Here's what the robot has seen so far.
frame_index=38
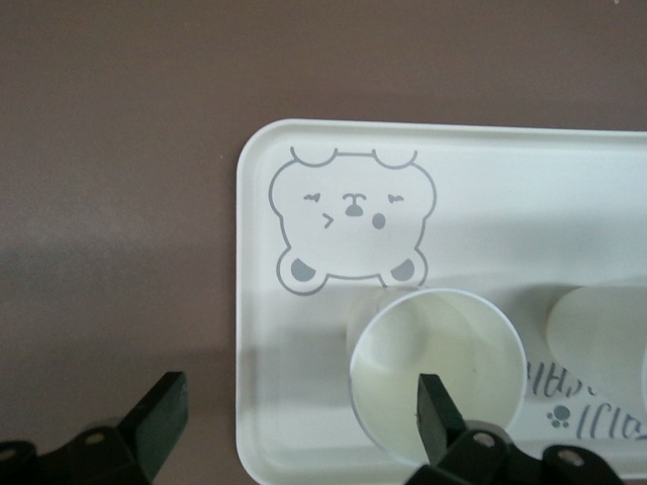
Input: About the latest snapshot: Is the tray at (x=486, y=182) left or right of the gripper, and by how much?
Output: right: 111 millimetres
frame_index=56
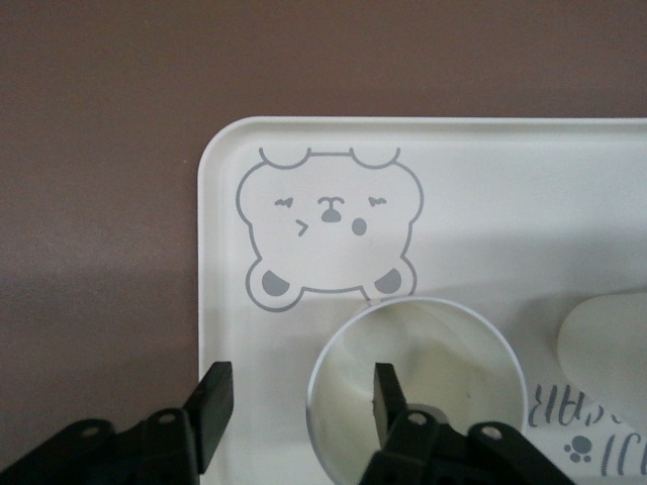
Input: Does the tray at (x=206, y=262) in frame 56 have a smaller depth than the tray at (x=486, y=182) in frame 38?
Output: yes
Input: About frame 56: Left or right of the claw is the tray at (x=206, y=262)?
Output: left
